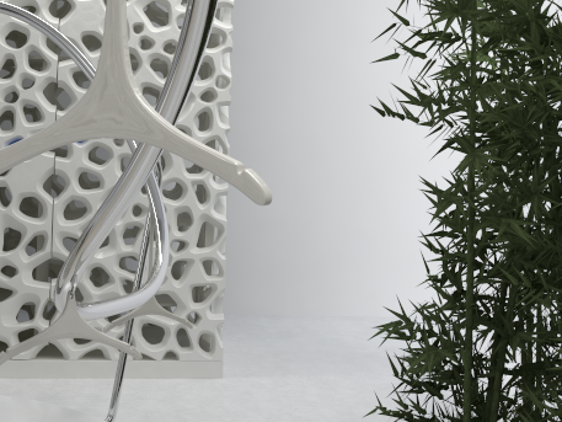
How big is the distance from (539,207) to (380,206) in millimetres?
5186

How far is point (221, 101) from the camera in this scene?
6.33 meters

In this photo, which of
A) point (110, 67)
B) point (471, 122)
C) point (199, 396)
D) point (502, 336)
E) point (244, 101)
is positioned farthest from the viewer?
point (244, 101)

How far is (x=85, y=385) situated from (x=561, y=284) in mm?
3150

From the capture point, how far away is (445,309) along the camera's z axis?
388 cm

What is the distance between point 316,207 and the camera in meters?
8.75

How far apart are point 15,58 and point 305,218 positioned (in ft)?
10.6

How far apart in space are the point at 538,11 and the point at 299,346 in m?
4.11

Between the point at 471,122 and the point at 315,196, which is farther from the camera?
the point at 315,196

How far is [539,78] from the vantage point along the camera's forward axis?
356cm

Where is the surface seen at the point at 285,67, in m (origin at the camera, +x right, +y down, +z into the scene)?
(0.04, -1.15, 8.64)

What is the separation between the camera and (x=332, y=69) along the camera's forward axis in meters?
8.68

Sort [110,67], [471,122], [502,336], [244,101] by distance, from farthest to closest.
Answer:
[244,101], [502,336], [471,122], [110,67]

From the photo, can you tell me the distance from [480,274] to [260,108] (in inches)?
197

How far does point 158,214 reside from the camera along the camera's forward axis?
15.7ft

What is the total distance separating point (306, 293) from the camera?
878 cm

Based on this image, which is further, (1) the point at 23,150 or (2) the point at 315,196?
(2) the point at 315,196

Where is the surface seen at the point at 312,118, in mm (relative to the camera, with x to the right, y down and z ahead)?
(256, -739, 8692)

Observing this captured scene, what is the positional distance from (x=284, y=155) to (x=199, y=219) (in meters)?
2.41

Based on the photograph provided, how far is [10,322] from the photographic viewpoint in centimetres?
628

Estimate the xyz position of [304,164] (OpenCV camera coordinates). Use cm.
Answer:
(19, -38, 871)

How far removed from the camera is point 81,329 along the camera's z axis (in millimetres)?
3091

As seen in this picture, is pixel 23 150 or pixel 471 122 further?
pixel 471 122
